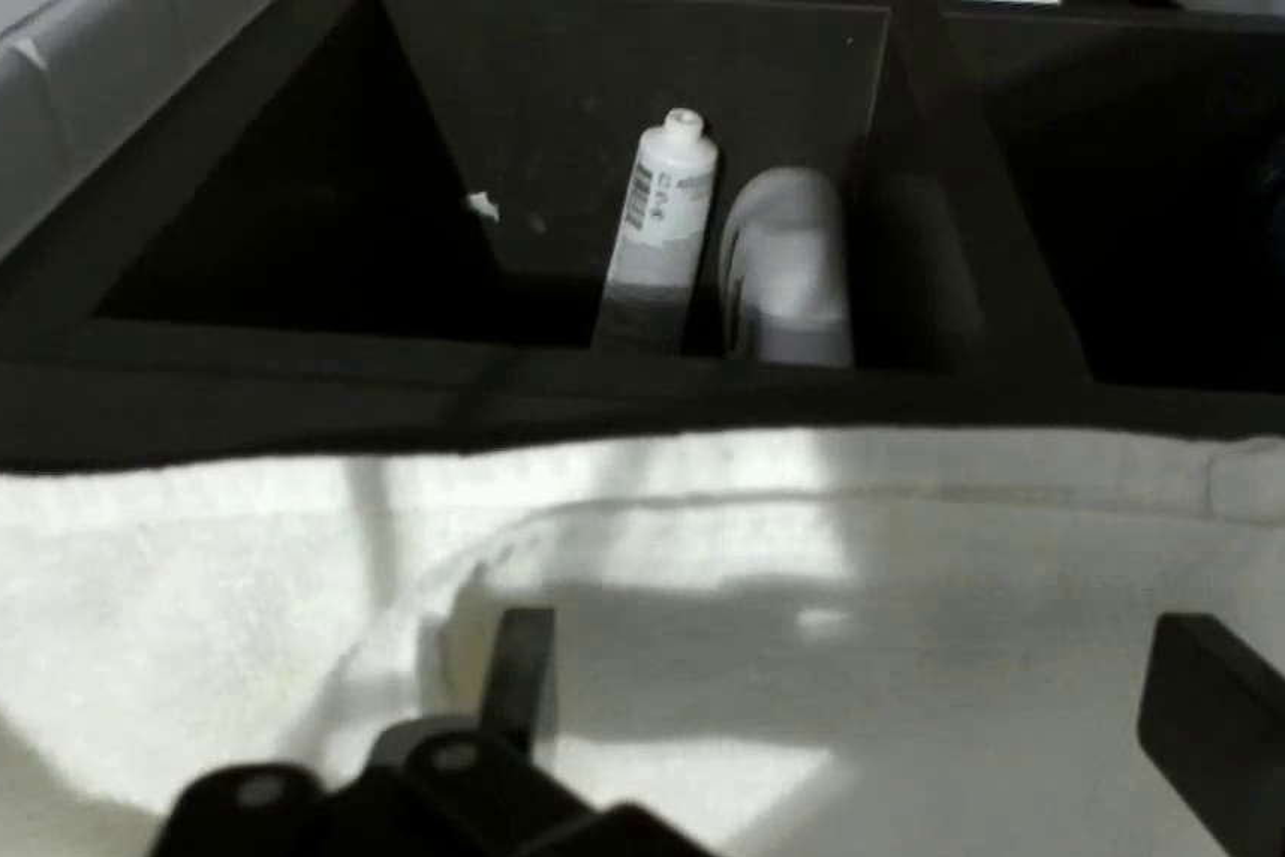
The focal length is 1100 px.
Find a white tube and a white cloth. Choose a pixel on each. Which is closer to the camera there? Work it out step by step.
White tube: at (673, 174), depth ~ 41.4 cm
White cloth: at (860, 601), depth ~ 16.9 cm
Comparison: 16.9 < 41.4
Answer: white cloth
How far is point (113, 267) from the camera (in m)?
0.238
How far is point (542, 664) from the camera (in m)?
0.138
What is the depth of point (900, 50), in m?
0.372
